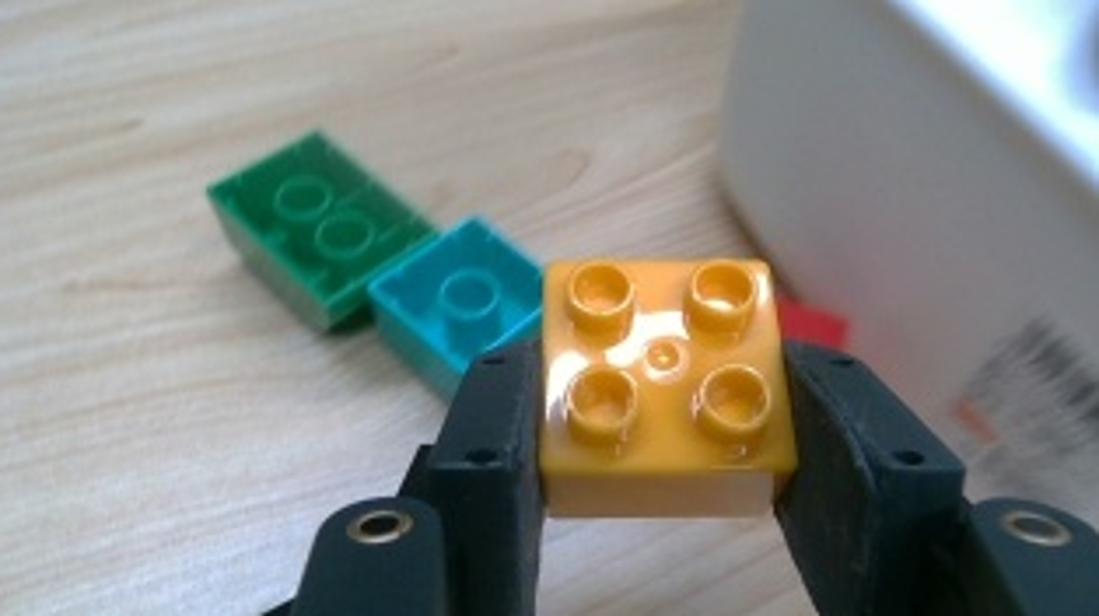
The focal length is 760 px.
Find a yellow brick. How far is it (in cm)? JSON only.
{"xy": [670, 439], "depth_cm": 9.0}
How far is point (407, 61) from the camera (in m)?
0.24
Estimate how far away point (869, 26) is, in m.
0.13
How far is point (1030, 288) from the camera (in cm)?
11.6
